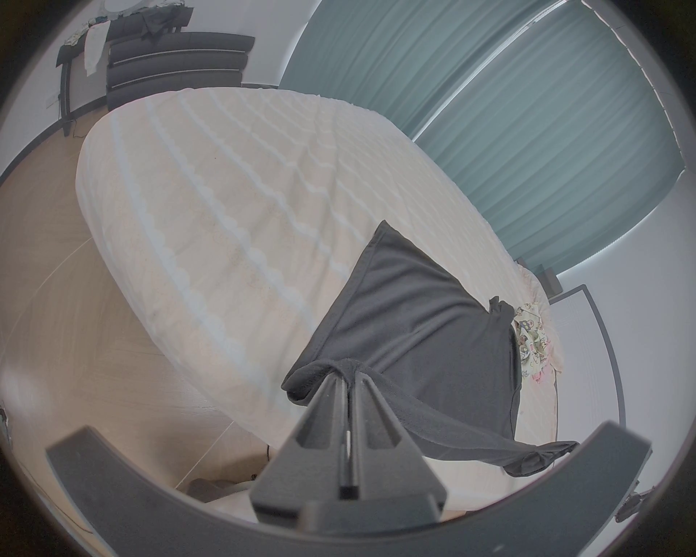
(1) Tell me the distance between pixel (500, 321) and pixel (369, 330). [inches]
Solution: Around 18 inches.
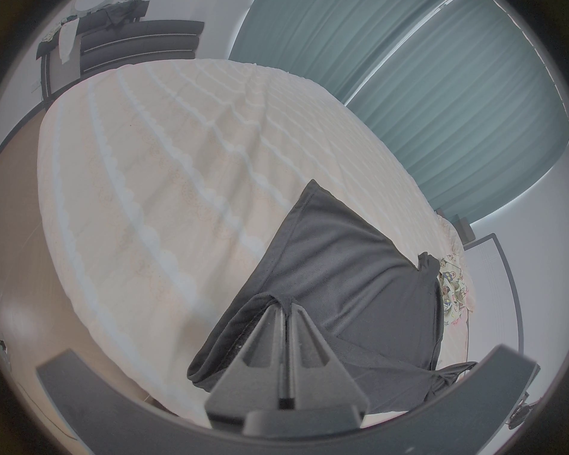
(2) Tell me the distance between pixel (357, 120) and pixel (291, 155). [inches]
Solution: Around 36 inches.
